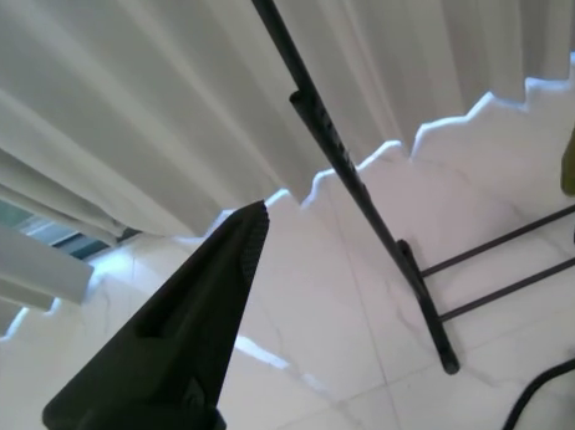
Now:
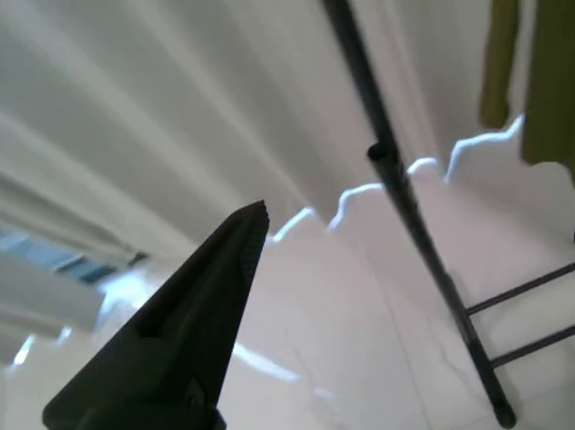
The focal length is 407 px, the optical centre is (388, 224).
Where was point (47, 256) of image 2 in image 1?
[46, 232]
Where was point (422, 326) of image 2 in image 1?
[382, 289]
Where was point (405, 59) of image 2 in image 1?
[363, 46]
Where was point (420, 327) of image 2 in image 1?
[380, 290]
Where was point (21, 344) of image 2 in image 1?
[14, 316]
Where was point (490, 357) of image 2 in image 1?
[440, 313]
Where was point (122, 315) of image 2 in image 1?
[109, 287]
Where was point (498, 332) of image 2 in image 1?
[448, 291]
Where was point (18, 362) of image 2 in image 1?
[11, 332]
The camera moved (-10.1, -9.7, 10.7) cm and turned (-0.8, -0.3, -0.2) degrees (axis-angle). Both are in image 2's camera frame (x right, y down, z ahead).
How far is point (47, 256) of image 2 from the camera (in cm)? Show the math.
In image 1: (46, 232)
Lens distortion: too large to triangulate
Estimated depth ≈ 126.7 cm
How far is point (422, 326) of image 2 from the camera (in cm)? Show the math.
In image 1: (382, 289)
Lens distortion: small
Without the rotation = (382, 289) rotated by (0.8, 0.3, 0.2) degrees = (384, 283)
Shift in y = 283 − 326 = -43 px
Pixels from centre = 283 − 224 = 59 px
Depth = (focal length × move down − pixels from centre × move ahead) ÷ shift = (407 × (-9.7) − 59 × 10.7) ÷ (-43) = (-3947.9 − 631.3) ÷ (-43) = -4579.2 ÷ (-43) = 106.5 cm
